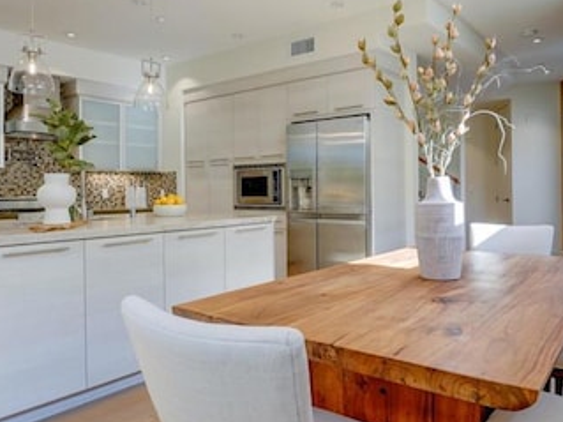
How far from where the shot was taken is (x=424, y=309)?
4.22ft

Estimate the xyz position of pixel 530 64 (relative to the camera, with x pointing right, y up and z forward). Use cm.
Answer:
(319, 188, 588)

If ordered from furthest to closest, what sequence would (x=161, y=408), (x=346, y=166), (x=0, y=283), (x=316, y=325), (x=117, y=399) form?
1. (x=346, y=166)
2. (x=117, y=399)
3. (x=0, y=283)
4. (x=316, y=325)
5. (x=161, y=408)

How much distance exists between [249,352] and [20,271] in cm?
187

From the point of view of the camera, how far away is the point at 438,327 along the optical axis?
1124 millimetres

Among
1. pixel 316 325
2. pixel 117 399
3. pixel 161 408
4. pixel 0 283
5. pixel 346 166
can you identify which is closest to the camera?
pixel 161 408

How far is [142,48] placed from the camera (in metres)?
5.32

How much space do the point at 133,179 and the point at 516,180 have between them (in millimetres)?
5369

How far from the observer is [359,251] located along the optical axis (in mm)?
4154

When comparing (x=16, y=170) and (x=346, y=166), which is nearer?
(x=346, y=166)

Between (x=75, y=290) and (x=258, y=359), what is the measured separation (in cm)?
197

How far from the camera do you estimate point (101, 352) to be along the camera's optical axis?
2.56 m

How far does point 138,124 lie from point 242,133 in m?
1.55

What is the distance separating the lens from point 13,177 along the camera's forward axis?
200 inches

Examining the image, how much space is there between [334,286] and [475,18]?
3.73 meters

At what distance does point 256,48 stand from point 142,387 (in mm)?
3640

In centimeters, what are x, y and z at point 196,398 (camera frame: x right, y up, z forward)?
(-14, -31, 80)

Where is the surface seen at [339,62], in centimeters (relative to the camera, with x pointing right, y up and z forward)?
(54, 137, 425)

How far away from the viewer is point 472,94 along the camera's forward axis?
1.56 m

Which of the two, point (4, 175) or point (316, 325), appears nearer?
point (316, 325)

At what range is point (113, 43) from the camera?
5.13 metres

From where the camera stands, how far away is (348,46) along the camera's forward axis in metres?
4.26

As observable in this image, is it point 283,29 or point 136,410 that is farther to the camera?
point 283,29
